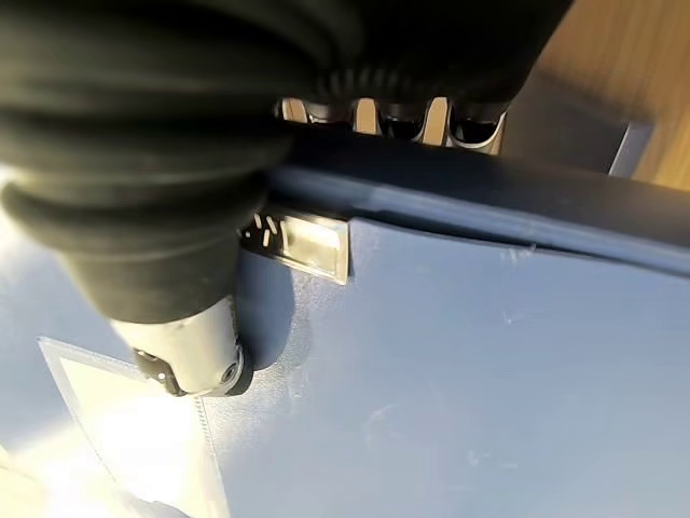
Which is the more faraway one, the spot at pixel (x=130, y=304) or the spot at pixel (x=370, y=477)?
spot at pixel (x=370, y=477)

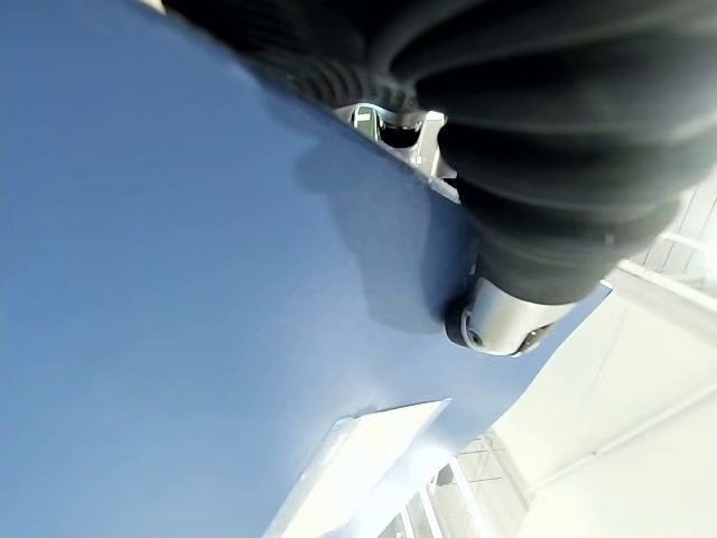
Which is the more faraway one, the spot at pixel (x=428, y=432) or the spot at pixel (x=348, y=234)?
spot at pixel (x=428, y=432)

